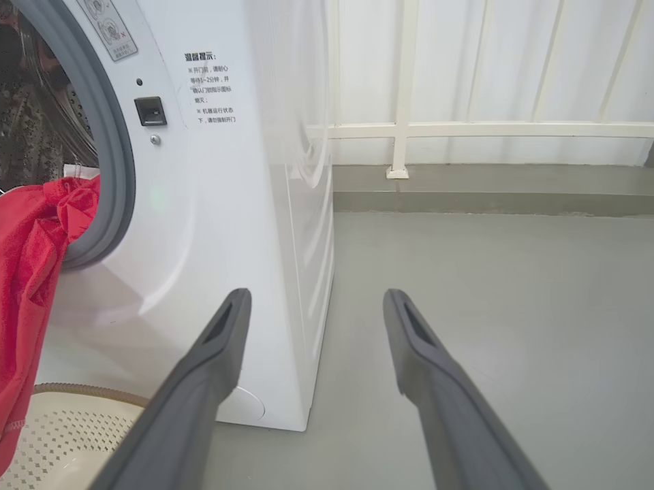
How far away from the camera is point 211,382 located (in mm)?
70

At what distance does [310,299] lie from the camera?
1.509 feet

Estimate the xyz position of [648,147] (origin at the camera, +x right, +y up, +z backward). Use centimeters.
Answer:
(106.9, 32.6, -115.9)

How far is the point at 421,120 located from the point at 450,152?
16.8 cm

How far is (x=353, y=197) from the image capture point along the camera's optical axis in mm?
1101

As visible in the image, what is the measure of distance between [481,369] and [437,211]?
608 millimetres

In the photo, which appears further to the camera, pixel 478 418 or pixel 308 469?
pixel 308 469

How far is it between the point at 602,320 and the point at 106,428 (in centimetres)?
90.1

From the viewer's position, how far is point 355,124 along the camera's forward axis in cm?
113.3

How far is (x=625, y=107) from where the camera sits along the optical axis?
1.069 meters

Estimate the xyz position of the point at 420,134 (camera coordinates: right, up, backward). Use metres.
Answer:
(0.293, 0.350, -1.110)

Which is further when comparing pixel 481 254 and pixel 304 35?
pixel 481 254

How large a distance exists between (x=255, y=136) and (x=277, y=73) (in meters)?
0.060

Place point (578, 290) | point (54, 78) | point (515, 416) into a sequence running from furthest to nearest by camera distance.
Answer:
point (578, 290), point (54, 78), point (515, 416)

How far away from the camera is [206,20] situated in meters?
0.213

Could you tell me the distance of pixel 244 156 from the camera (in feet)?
0.841

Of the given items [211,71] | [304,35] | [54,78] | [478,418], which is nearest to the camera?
[478,418]

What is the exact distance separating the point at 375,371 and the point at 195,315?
0.357m

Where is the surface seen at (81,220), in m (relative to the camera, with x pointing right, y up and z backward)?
(-0.261, 0.026, -0.338)

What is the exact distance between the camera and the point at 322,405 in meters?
0.526

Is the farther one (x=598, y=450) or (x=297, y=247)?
(x=598, y=450)

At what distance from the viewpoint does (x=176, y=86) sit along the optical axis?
0.771 feet

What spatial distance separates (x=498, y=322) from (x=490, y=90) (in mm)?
759
